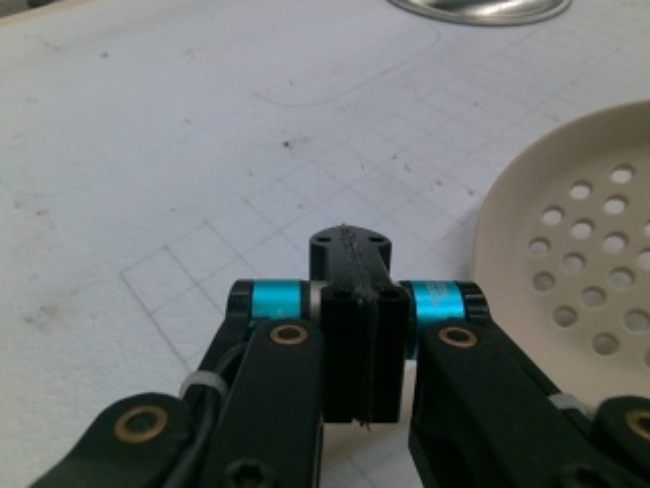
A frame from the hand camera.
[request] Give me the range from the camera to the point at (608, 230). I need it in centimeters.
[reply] It's about 15.0 centimeters away.
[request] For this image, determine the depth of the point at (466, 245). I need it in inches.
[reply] Estimated at 7.0 inches.
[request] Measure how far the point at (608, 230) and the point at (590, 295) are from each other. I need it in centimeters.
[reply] Roughly 2.2 centimeters in a straight line.
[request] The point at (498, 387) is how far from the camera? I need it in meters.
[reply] Roughly 0.060 meters.
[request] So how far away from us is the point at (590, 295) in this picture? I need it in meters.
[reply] Estimated at 0.151 meters.
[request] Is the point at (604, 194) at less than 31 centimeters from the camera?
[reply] Yes
